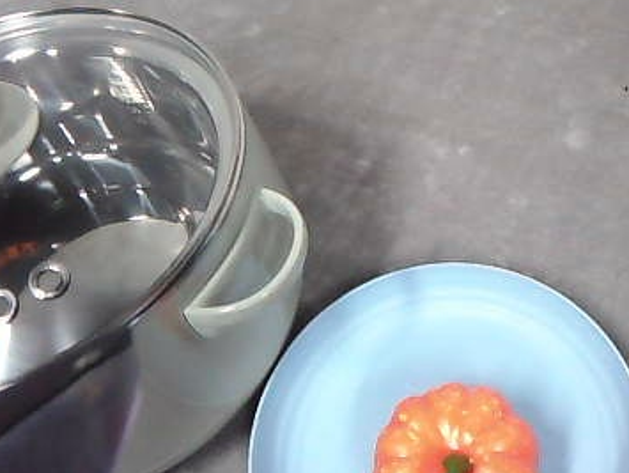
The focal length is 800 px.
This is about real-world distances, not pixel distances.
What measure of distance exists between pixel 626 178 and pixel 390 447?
0.778 feet

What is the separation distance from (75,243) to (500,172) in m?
0.275

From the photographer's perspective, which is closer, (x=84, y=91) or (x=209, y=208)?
(x=209, y=208)

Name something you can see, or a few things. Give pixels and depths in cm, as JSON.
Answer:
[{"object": "pumpkin", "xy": [456, 470], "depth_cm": 35.2}, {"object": "plate", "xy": [546, 358], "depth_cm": 42.7}]

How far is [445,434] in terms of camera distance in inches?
14.44

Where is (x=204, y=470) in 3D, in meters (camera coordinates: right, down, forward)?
(-0.057, 0.125, 0.447)

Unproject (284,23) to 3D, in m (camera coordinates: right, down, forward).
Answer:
(-0.024, -0.170, 0.638)

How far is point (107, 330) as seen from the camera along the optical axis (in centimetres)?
34.5

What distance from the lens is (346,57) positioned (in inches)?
23.67

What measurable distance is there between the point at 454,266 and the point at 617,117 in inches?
6.58

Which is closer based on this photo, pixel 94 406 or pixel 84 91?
pixel 94 406

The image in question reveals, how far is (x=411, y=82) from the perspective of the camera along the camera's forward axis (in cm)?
57.2

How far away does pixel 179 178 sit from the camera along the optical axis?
50.5 centimetres

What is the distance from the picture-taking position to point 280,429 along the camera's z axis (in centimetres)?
43.2

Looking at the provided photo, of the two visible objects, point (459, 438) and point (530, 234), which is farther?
point (530, 234)

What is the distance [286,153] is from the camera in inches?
22.02

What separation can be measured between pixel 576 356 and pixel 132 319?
23.0 centimetres

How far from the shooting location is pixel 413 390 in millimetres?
438
